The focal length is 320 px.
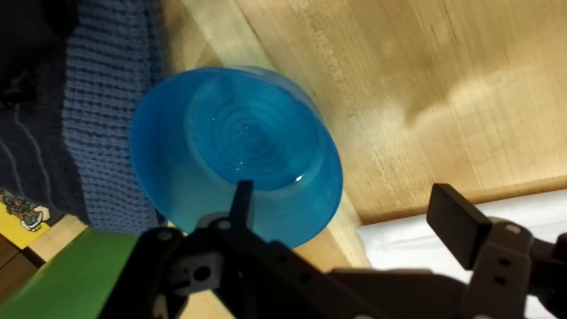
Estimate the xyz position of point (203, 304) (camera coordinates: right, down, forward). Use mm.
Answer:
(-84, 151, 338)

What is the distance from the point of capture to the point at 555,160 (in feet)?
0.622

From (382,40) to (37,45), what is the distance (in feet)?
0.586

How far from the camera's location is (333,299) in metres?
0.072

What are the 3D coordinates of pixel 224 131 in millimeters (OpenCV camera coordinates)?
(-41, -19, 222)

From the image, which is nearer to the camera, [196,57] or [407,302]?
[407,302]

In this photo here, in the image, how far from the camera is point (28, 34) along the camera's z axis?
0.158 metres

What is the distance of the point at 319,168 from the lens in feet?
0.686

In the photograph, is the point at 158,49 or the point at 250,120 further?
the point at 250,120

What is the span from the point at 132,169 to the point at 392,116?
0.531 ft

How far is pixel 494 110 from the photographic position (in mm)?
182

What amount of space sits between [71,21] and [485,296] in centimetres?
20.6

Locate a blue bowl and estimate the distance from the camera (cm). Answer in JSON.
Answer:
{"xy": [248, 142], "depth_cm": 22.1}

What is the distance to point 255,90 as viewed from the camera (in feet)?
0.666

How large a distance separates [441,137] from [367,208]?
71 millimetres

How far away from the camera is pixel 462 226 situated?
132mm

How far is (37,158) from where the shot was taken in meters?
0.214

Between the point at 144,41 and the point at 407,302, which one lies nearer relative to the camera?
the point at 407,302
